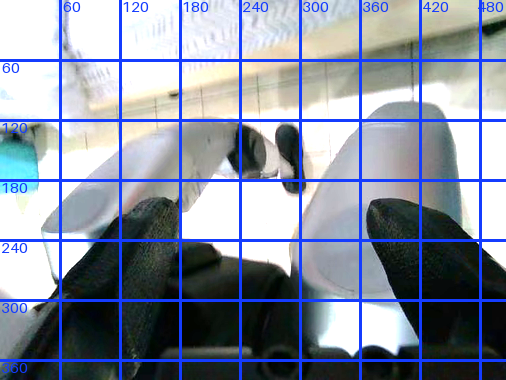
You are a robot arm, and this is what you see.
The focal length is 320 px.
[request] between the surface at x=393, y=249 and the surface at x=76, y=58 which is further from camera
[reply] the surface at x=76, y=58
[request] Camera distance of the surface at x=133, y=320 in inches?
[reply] roughly 2.7 inches
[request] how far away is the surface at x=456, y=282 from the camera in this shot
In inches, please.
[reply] roughly 2.6 inches
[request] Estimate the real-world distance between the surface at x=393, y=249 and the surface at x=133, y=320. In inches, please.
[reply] roughly 2.8 inches
